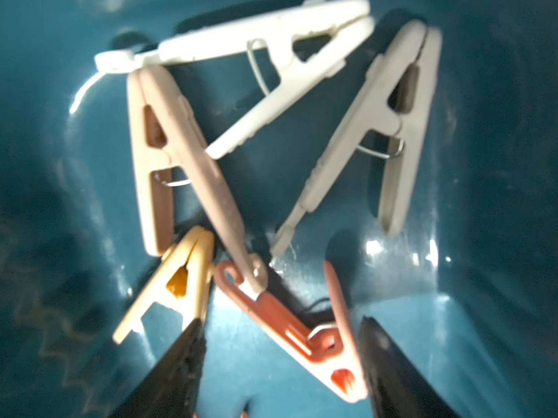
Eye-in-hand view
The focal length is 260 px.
**Question:** Sweeping your eyes across from the left edge, would the dark teal tray located at x=16, y=161 be seen after or before the midpoint?
**Answer:** before

**Question:** A pointer held at the salmon clothespin located at x=272, y=310 should indicate the tan clothespin located at x=174, y=142. Which way in the image does it aim horizontally, right or left?
**Answer:** left

**Question:** For a viewer looking at a mirror reflection of this photo, which item sits on the right-hand side, the tan clothespin located at x=174, y=142 or the salmon clothespin located at x=272, y=310?
**Answer:** the tan clothespin

